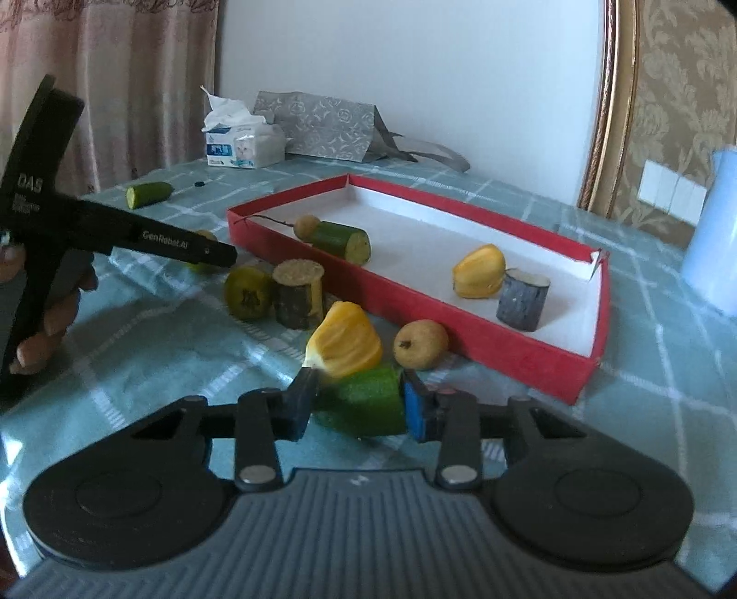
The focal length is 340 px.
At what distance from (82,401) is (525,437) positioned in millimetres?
212

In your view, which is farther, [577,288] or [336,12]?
[336,12]

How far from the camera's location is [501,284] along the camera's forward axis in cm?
25.1

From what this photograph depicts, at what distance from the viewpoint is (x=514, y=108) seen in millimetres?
667

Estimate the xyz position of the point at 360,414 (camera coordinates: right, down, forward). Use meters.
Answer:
(0.001, 0.045, 0.123)

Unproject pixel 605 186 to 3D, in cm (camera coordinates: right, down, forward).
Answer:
(52.1, -22.2, 55.9)

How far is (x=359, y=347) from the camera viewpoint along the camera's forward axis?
7.07 inches

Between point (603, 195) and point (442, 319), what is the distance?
63.8 cm

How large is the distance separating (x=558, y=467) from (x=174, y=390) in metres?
0.18

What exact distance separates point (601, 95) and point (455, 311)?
663mm

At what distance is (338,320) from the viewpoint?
0.18 m

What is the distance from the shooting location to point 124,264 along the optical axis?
26.9 centimetres

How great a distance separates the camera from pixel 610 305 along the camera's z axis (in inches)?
10.54

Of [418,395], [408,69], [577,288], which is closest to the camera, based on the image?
[418,395]

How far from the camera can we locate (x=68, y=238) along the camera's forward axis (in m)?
0.14

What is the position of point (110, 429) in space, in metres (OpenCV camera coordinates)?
(-0.127, 0.070, 0.133)

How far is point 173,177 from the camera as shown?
20.94 inches

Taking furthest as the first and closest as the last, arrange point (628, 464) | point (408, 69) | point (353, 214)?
point (408, 69)
point (353, 214)
point (628, 464)

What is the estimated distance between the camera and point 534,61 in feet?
1.92

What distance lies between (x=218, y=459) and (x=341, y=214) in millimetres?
308

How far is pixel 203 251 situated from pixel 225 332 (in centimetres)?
5.3

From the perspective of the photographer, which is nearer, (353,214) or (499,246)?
(499,246)
